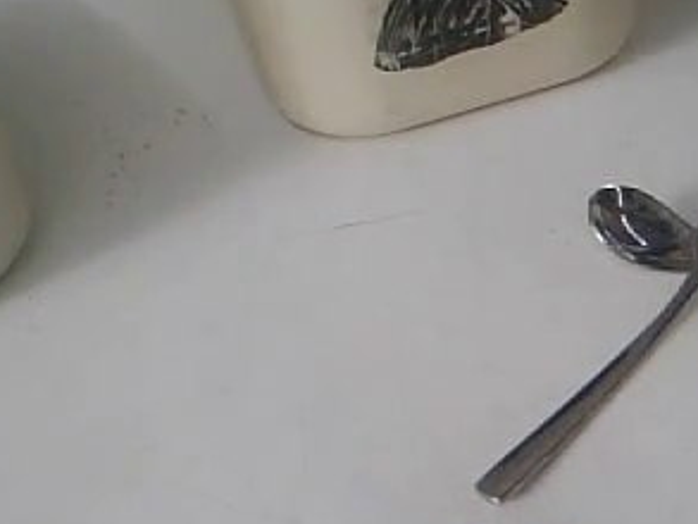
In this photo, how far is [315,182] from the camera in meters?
0.446

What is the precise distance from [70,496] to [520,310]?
14.3 cm

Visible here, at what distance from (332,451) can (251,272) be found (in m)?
0.095

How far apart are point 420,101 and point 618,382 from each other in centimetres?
15.9

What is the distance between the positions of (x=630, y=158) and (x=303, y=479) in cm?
17.6

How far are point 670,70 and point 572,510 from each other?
0.226m

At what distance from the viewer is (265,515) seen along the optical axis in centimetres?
32.1

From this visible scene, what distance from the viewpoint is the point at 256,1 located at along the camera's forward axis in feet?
1.423

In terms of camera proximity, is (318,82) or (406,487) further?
(318,82)

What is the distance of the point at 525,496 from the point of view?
30.7 cm

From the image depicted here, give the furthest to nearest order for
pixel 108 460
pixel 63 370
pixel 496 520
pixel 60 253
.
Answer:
pixel 60 253, pixel 63 370, pixel 108 460, pixel 496 520

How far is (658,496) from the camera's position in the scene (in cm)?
29.7

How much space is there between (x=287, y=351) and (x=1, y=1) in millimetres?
340

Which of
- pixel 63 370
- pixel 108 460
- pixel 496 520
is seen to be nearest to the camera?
pixel 496 520

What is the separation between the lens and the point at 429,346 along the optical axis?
361 mm

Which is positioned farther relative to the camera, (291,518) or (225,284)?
(225,284)

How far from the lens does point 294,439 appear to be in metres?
0.342

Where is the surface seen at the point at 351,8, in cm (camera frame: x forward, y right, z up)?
(41.3, 0.1, 8.8)

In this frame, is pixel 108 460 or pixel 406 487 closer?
pixel 406 487

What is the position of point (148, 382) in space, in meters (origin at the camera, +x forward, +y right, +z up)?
(0.376, -0.062, -0.038)

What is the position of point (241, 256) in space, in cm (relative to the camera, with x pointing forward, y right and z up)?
(41.9, -3.7, 0.2)

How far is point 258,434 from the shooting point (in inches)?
13.64

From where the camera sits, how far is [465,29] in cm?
42.3
